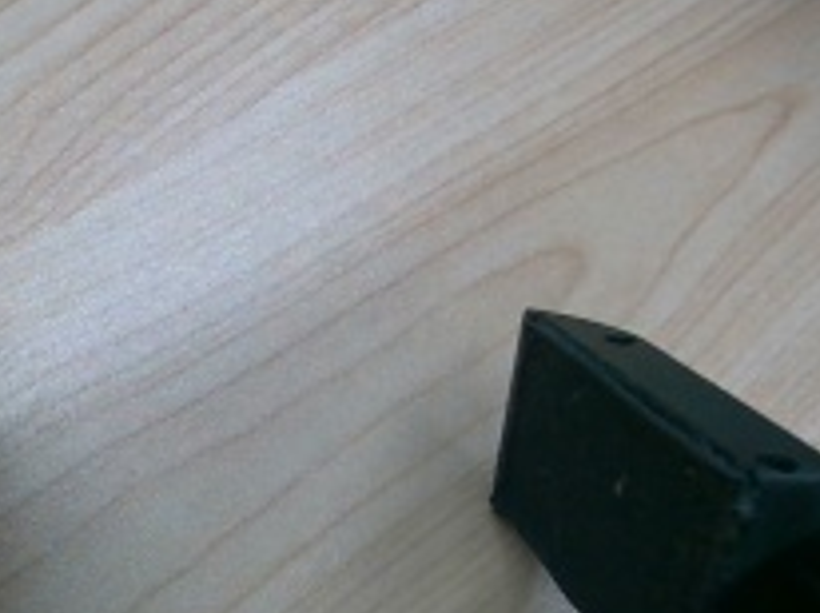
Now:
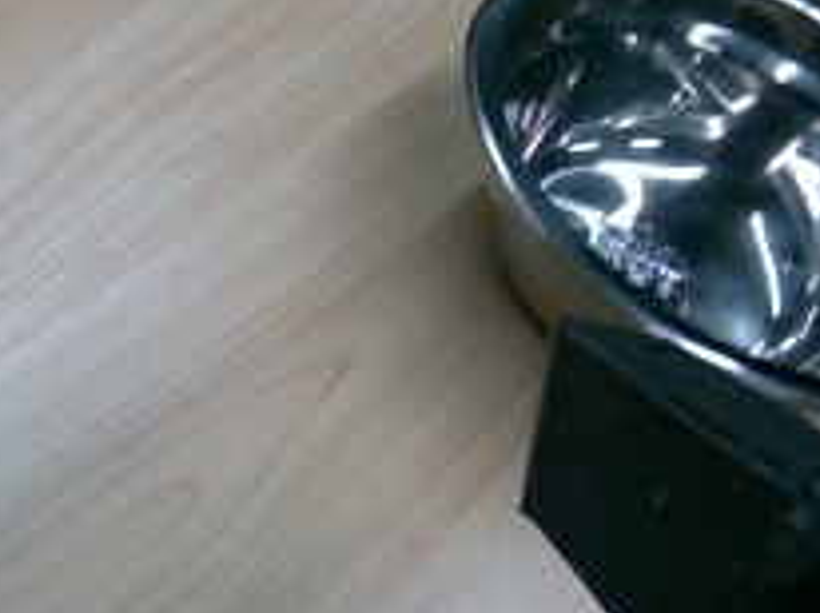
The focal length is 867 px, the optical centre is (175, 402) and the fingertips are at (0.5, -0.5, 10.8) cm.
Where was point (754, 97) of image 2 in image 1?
out of view
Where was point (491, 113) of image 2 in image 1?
out of view
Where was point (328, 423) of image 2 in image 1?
[774, 181]
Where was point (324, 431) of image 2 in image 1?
[769, 192]
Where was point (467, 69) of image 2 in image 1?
out of view
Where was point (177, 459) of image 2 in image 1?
[550, 218]
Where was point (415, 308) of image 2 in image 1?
out of view
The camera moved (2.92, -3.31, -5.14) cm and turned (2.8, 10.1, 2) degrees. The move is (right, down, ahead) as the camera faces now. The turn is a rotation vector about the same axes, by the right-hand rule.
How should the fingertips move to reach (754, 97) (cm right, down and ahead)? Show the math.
Match in image 1: out of view, so can't triangulate
Depth ≈ 22.9 cm
Right of the camera ≈ 15.5 cm
Down from the camera ≈ -8.2 cm
From the fingertips = (right, down, depth) − fingertips = (15.5, -8.2, 22.9) − (0.5, -0.5, 10.8) = (15.0, -7.7, 12.1) cm
Would the fingertips close on that exact spot? no
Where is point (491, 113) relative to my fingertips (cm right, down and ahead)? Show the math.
Match in image 1: out of view, so can't triangulate
Depth ≈ 17.9 cm
Right of the camera = (x − centre x) × depth / focal length = (491 − 175) × 17.9 / 867 = 6.5 cm
Down from the camera = (y − centre y) × depth / focal length = (113 − 402) × 17.9 / 867 = -6.0 cm
From the fingertips = (right, down, depth) − fingertips = (6.5, -6.0, 17.9) − (0.5, -0.5, 10.8) = (6.0, -5.5, 7.1) cm
Would the fingertips close on that exact spot? no
